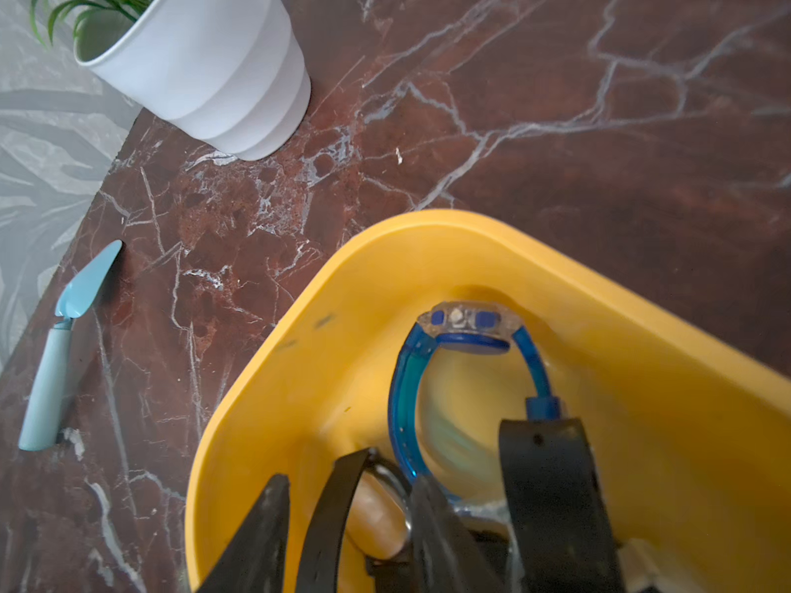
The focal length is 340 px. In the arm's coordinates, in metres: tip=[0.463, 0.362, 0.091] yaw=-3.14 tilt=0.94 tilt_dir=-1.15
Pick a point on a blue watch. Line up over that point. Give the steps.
Blue watch: pixel (475, 327)
Going straight down, the gripper lands at: (409, 473)
Offset right in the picture: about 0.034 m
Offset up in the picture: about 0.050 m
Picture right, in the arm's axes = (cos(yaw), sin(yaw)) = (cos(-3.14), sin(-3.14)) = (-1.000, -0.002)
Picture up, in the arm's axes = (-sin(yaw), cos(yaw)) = (0.002, -1.000)
Move = offset right * picture right + offset up * picture up = 0.034 * (-1.000, -0.002) + 0.050 * (0.002, -1.000) = (-0.034, -0.050) m
New position = tip + move = (0.463, 0.362) + (-0.034, -0.050) = (0.429, 0.312) m
Length of the move = sqrt((-0.034)^2 + (-0.050)^2) = 0.060 m
Lined up to begin with (within 0.02 m)? 0.060 >= 0.02, so no
